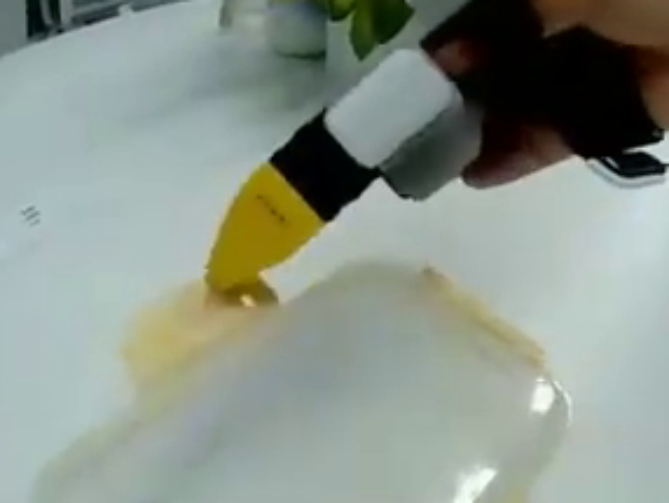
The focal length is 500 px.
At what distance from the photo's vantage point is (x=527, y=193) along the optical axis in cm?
41.4

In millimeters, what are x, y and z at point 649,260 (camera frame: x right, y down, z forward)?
(263, 1, 357)

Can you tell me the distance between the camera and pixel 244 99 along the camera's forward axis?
1.685 ft

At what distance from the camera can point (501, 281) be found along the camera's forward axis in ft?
1.039

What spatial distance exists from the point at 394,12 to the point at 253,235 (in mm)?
363

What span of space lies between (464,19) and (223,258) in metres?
0.094

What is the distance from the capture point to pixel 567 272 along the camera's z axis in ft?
1.088

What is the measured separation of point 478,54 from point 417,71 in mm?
20

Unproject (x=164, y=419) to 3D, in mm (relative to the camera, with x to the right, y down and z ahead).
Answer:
(-87, 77, 222)

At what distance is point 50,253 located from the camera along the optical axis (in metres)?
0.309

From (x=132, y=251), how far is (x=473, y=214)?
0.255 m

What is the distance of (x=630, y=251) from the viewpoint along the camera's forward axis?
1.192 feet

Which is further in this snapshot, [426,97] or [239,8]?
[239,8]

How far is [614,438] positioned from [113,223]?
35.6cm

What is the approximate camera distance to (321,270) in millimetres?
312

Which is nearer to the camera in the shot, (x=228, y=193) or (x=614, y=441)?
(x=614, y=441)

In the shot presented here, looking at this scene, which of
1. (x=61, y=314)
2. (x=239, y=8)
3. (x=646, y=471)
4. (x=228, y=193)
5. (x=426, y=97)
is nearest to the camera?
(x=426, y=97)

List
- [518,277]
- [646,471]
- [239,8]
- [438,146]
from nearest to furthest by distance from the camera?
[438,146] < [646,471] < [518,277] < [239,8]

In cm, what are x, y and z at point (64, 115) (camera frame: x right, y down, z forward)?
(-31.0, -15.7, 48.0)

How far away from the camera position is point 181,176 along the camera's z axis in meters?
0.388

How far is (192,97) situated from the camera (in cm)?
51.5

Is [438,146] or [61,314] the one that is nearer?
[438,146]
